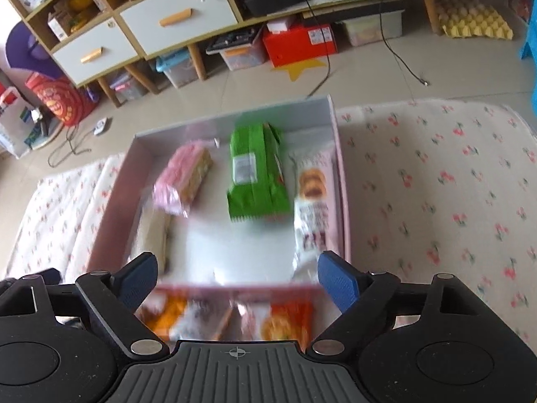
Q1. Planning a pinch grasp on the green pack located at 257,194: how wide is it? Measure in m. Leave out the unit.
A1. 0.045

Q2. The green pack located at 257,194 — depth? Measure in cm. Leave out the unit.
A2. 27.1

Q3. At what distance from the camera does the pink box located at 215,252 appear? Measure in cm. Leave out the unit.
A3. 29.7

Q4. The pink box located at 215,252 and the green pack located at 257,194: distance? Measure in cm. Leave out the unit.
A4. 7.4

